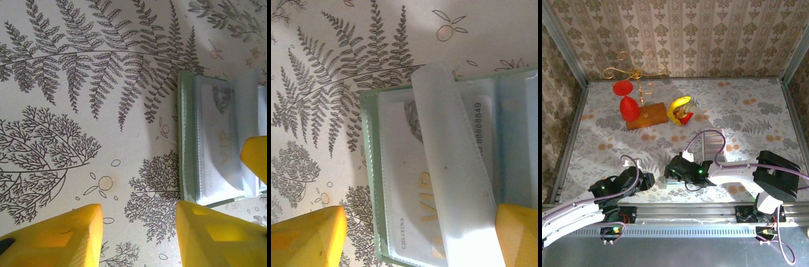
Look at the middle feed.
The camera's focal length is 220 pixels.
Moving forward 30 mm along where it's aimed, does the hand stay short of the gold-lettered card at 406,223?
no
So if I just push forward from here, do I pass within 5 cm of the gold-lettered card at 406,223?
yes
